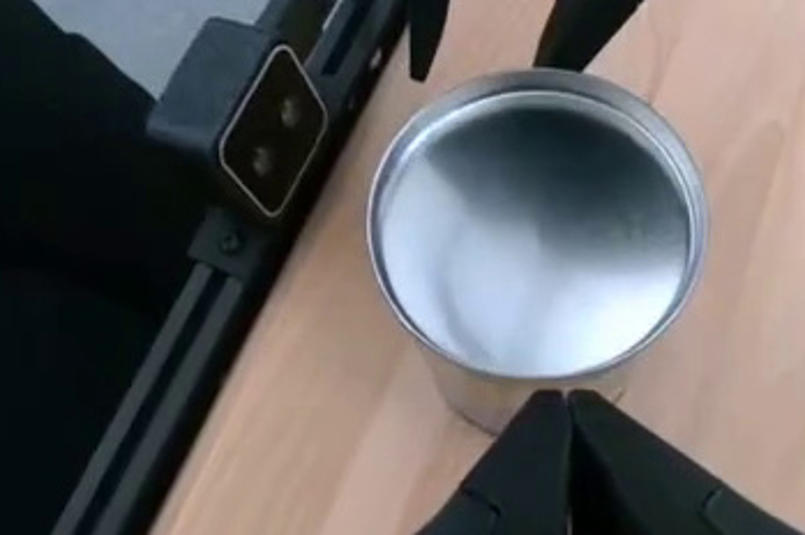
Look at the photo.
Question: If I'm looking through this camera, how far away is the can near x=536, y=236? Round it. Say it as you would aloud.
Answer: fifteen centimetres

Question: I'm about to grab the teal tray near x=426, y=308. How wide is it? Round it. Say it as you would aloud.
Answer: no teal tray in view

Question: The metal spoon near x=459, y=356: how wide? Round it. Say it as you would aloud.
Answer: metal spoon not found

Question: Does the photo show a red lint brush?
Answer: no

